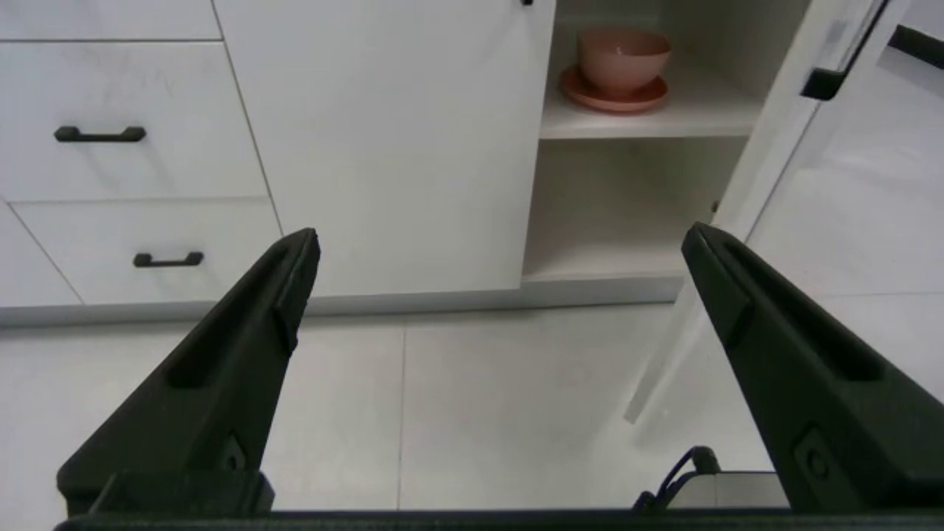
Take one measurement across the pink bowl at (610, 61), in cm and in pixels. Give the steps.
Real size ≈ 12.9 cm
Edges: (578, 61), (665, 61)
Apparent size = 665 - 578 = 87 px
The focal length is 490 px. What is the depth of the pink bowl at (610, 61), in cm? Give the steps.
Distance from the camera = focal length × real size / apparent size = 490 × 12.9 / 87 = 72.7 cm
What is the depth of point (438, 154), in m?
0.685
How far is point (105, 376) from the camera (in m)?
0.854
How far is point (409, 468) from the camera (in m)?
0.756
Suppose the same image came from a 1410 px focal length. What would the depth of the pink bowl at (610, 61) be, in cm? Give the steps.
Distance from the camera = focal length × real size / apparent size = 1410 × 12.9 / 87 = 209.1 cm
